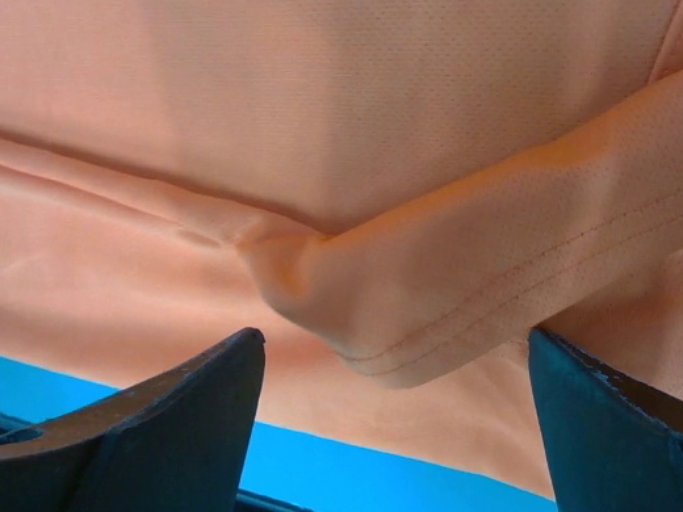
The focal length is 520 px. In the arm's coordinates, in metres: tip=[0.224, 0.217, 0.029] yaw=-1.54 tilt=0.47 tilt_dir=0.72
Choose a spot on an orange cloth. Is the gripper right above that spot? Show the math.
Orange cloth: at (389, 159)
Spot straight below the gripper: (395, 338)
Error right in the image ≈ -0.008 m
Error up in the image ≈ 0.048 m
Image right, in the arm's axes = (cos(yaw), sin(yaw)) = (cos(-1.54), sin(-1.54)) = (0.031, -1.000)
Image up, in the arm's axes = (-sin(yaw), cos(yaw)) = (1.000, 0.031)
Move = error right × image right + error up × image up = -0.008 × (0.031, -1.000) + 0.048 × (1.000, 0.031) = (0.048, 0.009) m
New position = tip + move = (0.224, 0.217) + (0.048, 0.009) = (0.272, 0.226) m
Length of the move = √(0.048² + 0.009²) = 0.049 m
Lined up (within 0.02 m)? 0.049 ≥ 0.02, so no
